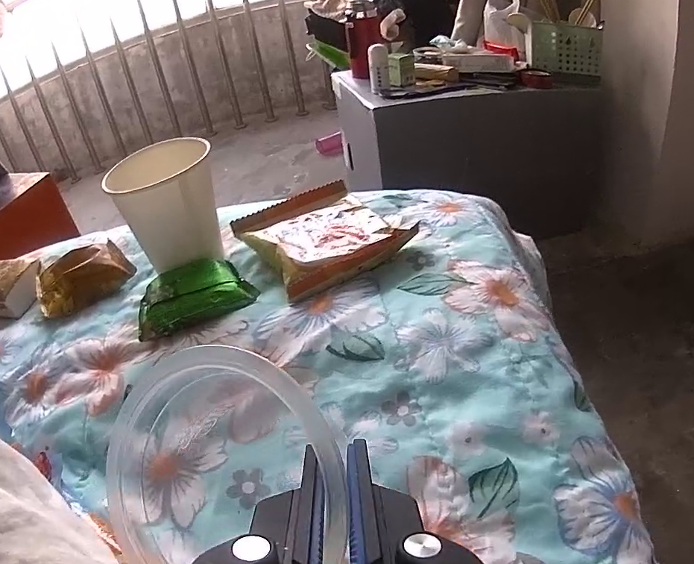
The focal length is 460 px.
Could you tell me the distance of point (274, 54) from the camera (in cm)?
193.8

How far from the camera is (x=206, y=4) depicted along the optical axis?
5.646 ft

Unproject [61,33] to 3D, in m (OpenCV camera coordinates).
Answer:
(-1.280, -1.213, 1.595)

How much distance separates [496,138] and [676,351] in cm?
59.0

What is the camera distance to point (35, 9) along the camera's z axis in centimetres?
147.0

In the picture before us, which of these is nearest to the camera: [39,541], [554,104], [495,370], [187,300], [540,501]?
[39,541]

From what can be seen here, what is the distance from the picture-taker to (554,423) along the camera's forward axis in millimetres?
183

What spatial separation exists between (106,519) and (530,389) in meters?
0.208

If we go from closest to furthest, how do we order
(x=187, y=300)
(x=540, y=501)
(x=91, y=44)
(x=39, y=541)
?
(x=39, y=541)
(x=540, y=501)
(x=187, y=300)
(x=91, y=44)

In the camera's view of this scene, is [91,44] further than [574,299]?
Yes

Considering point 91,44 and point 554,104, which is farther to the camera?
point 91,44

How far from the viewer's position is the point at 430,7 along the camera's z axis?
1.153m

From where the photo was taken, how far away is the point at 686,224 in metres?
1.017

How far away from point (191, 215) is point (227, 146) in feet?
5.811

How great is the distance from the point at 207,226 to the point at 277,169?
1.398 meters

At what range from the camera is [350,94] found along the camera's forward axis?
0.950 meters

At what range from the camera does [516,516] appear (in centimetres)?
15.2

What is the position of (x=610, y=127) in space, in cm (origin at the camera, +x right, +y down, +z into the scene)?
(68.3, -42.6, 101.6)

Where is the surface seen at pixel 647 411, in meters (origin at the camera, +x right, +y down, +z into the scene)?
(0.561, 0.217, 0.694)

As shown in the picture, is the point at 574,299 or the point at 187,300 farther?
the point at 574,299

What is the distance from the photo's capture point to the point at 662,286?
0.931 meters

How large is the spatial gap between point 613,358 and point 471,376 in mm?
766

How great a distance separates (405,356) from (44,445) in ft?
0.678
